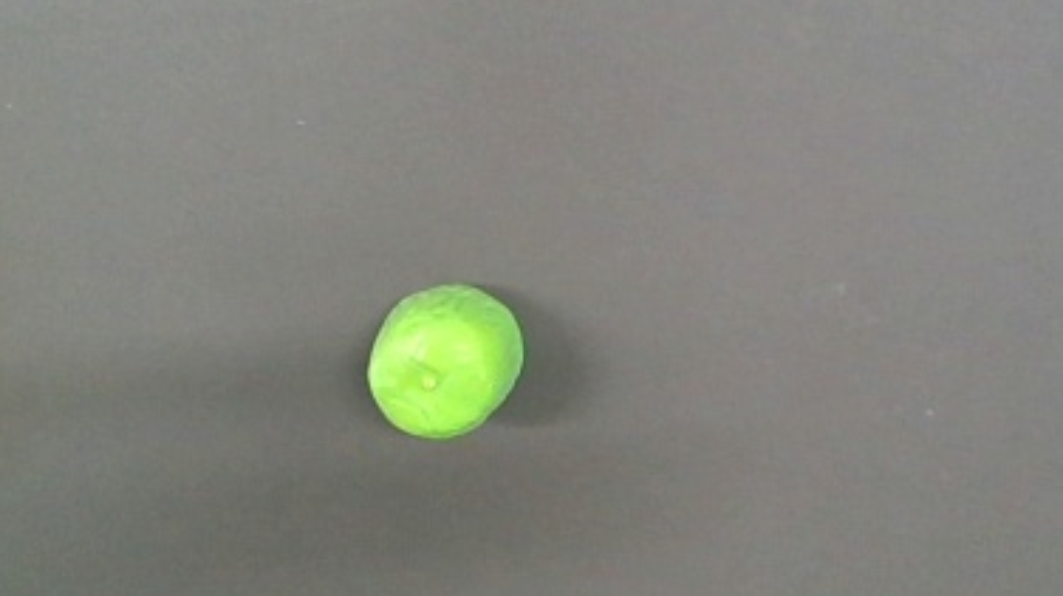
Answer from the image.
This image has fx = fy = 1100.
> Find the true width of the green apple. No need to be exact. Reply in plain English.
Just about 81 mm.
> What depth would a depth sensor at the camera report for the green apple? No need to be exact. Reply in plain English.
The green apple sits about 526 mm away.
